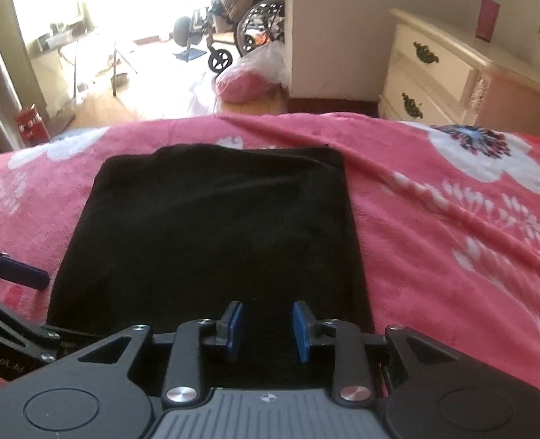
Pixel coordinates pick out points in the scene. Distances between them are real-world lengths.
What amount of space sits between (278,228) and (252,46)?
1.619 m

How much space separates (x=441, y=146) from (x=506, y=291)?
0.597 feet

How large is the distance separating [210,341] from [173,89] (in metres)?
1.728

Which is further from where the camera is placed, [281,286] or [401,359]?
[281,286]

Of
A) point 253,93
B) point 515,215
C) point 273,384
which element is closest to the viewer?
point 273,384

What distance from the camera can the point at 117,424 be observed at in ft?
0.127

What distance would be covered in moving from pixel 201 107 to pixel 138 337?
1.427m

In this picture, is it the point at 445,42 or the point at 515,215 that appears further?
the point at 445,42

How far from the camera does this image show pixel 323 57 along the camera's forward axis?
3.495ft

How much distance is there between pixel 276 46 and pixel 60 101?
144.4cm

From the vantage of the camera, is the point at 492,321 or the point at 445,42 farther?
the point at 445,42

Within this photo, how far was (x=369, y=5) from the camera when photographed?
86.6 centimetres

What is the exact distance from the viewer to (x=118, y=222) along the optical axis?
21.4cm

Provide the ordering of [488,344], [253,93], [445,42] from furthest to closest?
[253,93] → [445,42] → [488,344]

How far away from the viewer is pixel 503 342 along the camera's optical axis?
0.152 metres

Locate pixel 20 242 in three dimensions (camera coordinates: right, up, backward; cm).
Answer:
(-25.0, -1.8, -22.0)

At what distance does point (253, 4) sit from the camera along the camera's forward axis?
1.181 meters

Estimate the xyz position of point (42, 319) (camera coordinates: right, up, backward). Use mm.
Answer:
(-180, -75, -174)

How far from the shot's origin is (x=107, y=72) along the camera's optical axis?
1.879 metres

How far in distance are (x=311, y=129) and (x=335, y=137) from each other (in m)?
0.029

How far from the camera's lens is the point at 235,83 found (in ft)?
4.157

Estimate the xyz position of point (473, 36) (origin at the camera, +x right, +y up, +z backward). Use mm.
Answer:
(649, 606, -654)

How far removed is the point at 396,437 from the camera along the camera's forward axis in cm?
3.8
